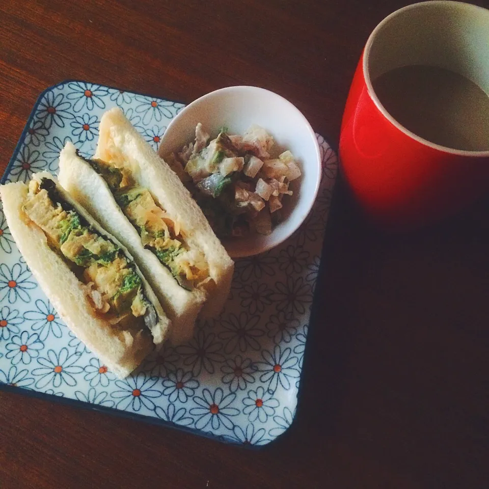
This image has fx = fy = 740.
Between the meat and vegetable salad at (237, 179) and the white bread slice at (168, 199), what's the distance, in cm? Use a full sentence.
The segment joining the meat and vegetable salad at (237, 179) and the white bread slice at (168, 199) has a length of 4.3 cm.
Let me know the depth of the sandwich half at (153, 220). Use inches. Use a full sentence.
From the lens, the sandwich half at (153, 220) is about 15.6 in away.
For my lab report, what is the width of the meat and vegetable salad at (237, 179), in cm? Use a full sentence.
The real-world width of the meat and vegetable salad at (237, 179) is close to 6.5 cm.
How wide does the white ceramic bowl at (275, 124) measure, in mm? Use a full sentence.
The width across the white ceramic bowl at (275, 124) works out to 92 mm.
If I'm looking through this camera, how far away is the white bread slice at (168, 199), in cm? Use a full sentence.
The white bread slice at (168, 199) lies at roughly 39.8 cm from the camera.
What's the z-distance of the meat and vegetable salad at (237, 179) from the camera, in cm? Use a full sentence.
The distance from the camera to the meat and vegetable salad at (237, 179) is 41.6 cm.
